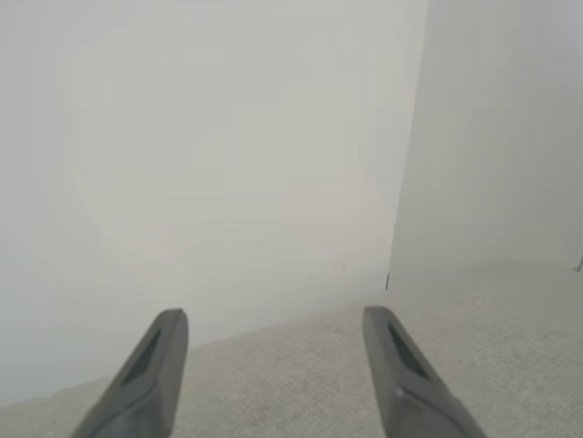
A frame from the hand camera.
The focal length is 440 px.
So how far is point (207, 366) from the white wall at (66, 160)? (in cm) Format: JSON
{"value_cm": 22.0}
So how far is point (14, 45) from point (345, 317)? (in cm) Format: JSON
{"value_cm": 34.5}
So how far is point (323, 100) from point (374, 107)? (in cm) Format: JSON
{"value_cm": 9.0}
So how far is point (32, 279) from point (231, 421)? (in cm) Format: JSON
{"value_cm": 24.4}
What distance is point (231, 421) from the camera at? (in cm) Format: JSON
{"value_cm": 26.0}
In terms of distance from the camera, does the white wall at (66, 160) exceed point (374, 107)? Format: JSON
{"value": false}
